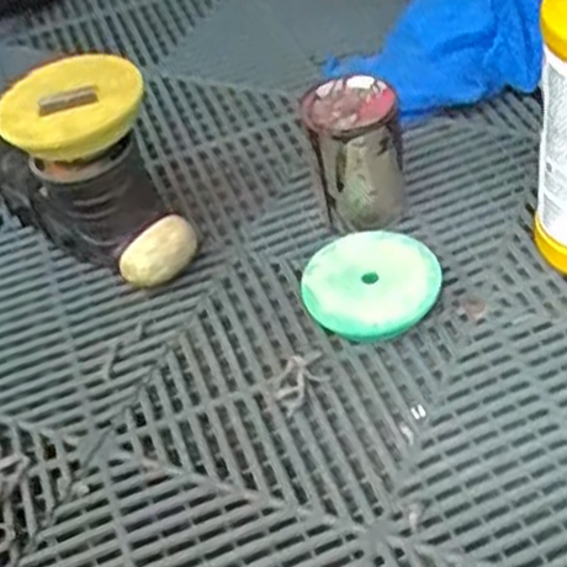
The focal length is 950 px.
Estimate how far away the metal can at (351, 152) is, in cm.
75.0
